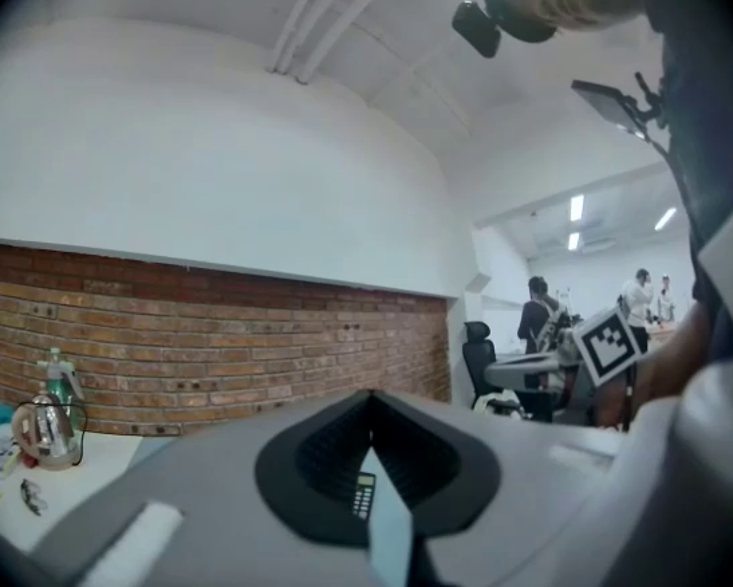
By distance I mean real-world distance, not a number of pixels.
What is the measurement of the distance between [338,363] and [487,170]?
2.108 meters

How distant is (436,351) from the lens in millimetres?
1616

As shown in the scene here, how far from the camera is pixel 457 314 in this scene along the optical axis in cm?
175.7

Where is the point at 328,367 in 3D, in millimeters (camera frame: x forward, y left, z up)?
(968, 186, -371)

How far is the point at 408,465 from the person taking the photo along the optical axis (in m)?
0.074

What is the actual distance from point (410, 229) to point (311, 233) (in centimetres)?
79.1

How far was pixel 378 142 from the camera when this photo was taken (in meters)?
1.360

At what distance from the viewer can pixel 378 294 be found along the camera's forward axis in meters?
1.279

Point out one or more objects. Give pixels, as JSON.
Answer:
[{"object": "calculator", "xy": [361, 496]}]

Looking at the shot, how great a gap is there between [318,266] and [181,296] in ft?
1.863

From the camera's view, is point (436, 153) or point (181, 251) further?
point (436, 153)

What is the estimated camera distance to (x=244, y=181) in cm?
69.6

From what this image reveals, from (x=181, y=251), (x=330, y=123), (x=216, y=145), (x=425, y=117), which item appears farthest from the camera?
(x=425, y=117)

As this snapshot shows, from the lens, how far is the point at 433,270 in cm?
151.4

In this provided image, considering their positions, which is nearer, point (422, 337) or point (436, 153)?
point (422, 337)

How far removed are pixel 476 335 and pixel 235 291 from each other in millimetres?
1673

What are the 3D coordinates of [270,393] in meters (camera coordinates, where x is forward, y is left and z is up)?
(0.764, 0.408, -0.425)

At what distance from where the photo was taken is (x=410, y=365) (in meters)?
1.371
